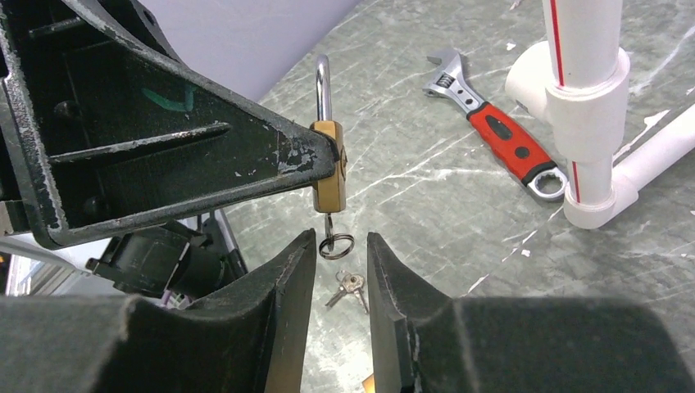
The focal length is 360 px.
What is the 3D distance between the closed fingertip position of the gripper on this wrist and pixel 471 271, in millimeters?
219

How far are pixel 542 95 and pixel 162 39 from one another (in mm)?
188

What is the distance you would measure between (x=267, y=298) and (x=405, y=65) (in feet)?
1.57

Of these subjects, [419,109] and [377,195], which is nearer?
[377,195]

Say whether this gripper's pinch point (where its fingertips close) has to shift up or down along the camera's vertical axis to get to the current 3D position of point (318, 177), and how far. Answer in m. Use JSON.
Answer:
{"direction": "up", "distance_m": 0.024}

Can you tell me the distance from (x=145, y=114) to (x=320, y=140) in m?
0.06

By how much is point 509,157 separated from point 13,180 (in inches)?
13.86

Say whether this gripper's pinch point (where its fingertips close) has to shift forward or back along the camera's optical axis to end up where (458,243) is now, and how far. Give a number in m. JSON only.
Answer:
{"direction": "forward", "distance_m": 0.197}

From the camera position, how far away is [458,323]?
32mm

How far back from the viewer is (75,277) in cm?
67.9

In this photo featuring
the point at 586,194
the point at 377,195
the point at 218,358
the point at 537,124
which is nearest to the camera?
the point at 218,358

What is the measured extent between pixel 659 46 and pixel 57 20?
0.46m

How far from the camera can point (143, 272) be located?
1.221 ft

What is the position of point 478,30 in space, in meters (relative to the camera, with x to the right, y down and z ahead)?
(0.163, -0.215, 0.463)

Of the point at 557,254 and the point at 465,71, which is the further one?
the point at 465,71

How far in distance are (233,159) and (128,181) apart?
3.4 cm

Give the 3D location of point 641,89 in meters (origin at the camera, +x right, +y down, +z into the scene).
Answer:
(0.268, -0.098, 0.328)

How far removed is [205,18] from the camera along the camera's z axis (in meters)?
0.55

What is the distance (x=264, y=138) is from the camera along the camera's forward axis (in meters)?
0.11

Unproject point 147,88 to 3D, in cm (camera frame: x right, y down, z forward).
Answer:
(-6.5, -3.4, 11.1)

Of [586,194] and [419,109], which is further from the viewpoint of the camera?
[419,109]

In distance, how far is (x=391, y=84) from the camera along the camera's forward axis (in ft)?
1.63

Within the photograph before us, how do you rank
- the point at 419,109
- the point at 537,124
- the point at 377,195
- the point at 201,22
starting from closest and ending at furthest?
the point at 537,124 → the point at 377,195 → the point at 419,109 → the point at 201,22

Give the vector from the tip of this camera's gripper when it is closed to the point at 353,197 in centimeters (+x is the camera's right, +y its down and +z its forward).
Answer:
(0.5, -1.5, 28.9)

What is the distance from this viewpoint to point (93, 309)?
33 mm

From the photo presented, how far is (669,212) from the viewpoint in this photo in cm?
27.6

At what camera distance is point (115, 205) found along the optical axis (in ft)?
0.37
